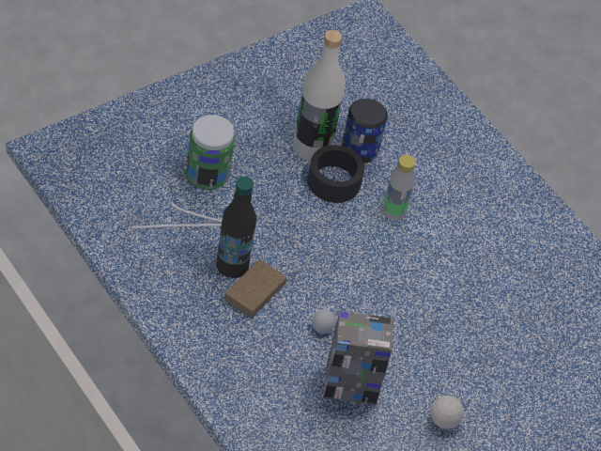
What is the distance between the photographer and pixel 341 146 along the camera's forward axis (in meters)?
3.203

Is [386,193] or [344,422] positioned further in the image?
[386,193]

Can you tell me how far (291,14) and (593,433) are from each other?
6.975 ft

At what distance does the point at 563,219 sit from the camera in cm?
322.1

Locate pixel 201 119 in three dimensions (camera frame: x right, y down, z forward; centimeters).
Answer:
(-18.1, -19.3, 309.8)

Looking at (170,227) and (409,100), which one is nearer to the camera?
(170,227)

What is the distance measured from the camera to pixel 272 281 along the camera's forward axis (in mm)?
3020

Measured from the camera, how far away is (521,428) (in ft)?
9.570

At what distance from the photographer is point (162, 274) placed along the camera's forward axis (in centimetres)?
302.7

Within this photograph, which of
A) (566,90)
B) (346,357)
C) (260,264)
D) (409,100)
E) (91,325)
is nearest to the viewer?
(346,357)

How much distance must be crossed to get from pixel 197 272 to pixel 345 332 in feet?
1.212

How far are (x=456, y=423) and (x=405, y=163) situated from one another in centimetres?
49.4

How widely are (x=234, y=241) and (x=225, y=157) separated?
8.16 inches

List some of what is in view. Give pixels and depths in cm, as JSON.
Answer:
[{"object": "can", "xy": [365, 128], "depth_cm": 316.4}]

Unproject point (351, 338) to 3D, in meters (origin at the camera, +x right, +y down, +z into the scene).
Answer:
(0.084, 0.185, 2.785)

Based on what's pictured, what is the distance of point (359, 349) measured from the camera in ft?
9.135

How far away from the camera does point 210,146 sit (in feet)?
10.051

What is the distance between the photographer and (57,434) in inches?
103.70
